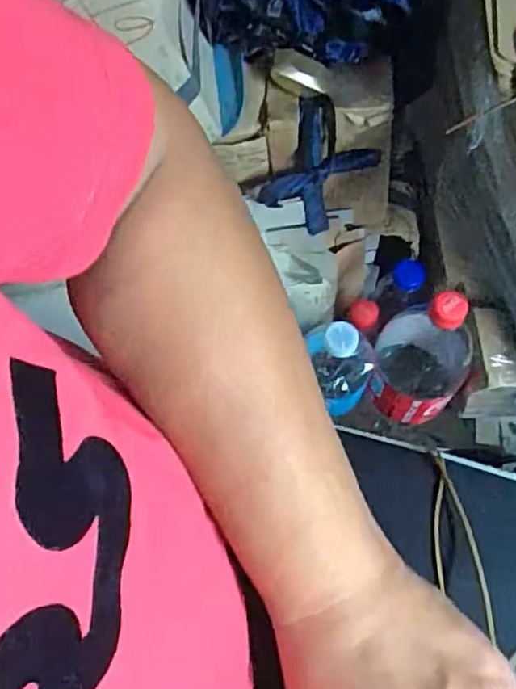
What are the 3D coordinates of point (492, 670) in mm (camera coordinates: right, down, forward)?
(93, 128, 249)

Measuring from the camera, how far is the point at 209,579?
0.840 feet

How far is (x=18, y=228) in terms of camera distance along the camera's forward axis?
21.8 cm

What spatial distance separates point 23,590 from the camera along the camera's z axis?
5.97 inches

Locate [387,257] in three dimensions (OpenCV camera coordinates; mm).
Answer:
(142, -95, 686)

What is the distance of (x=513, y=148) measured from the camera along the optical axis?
426 millimetres

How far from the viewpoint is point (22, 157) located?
0.204 m

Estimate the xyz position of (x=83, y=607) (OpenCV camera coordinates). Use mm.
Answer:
(-45, 68, 169)

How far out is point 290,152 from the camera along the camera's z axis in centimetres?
55.7

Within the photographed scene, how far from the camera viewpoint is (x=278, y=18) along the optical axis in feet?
1.731

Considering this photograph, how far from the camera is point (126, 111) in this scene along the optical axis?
219 millimetres

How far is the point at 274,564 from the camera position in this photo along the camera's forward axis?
26.1 cm

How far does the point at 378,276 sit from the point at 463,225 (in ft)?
0.397
